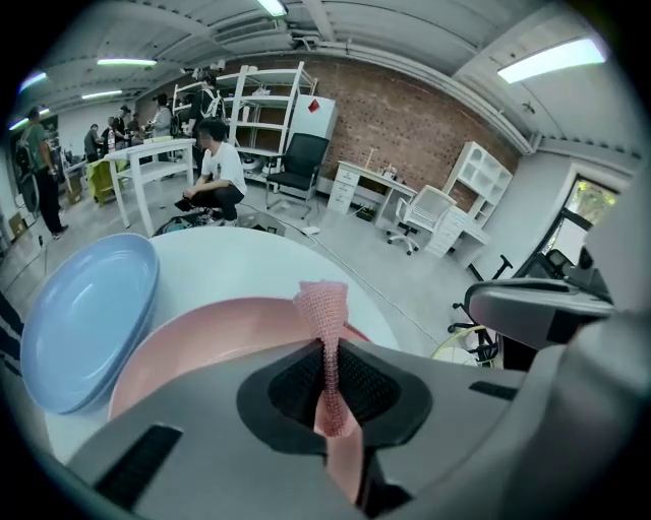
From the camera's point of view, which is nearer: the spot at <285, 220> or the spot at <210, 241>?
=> spot at <210, 241>
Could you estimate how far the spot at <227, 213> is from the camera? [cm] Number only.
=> 118.2
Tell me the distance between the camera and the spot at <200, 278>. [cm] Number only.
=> 17.8
